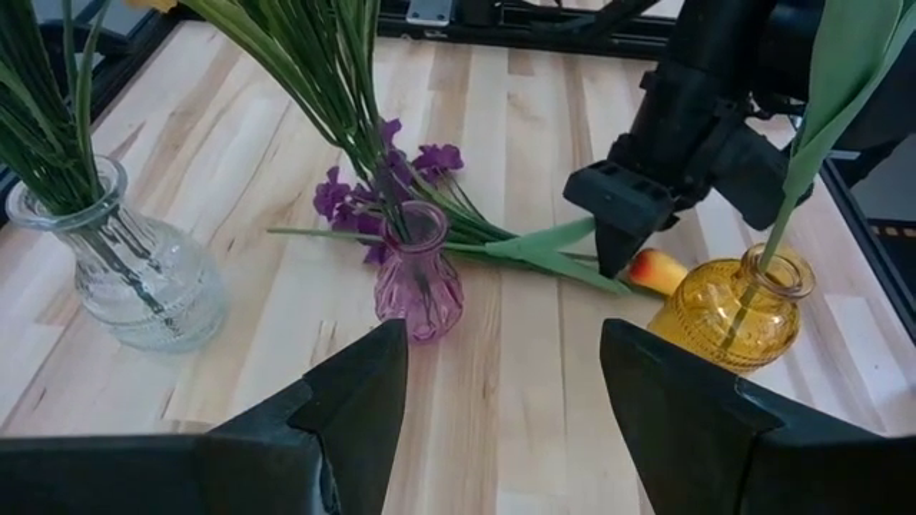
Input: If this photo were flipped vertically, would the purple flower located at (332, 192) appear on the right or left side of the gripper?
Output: left
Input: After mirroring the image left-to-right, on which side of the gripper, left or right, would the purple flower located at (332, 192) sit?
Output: right
